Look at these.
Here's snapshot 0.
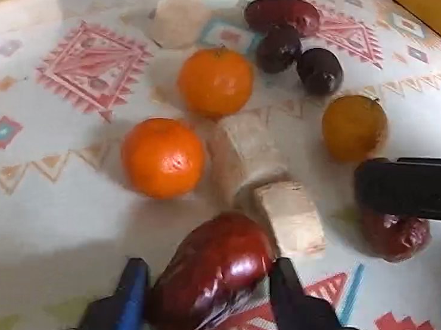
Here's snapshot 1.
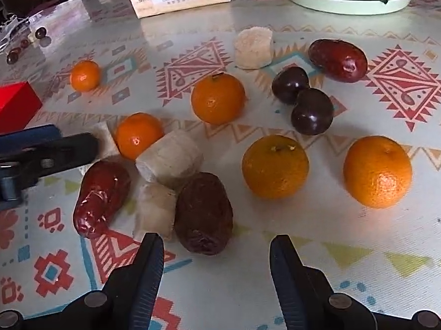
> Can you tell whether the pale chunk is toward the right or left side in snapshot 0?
right
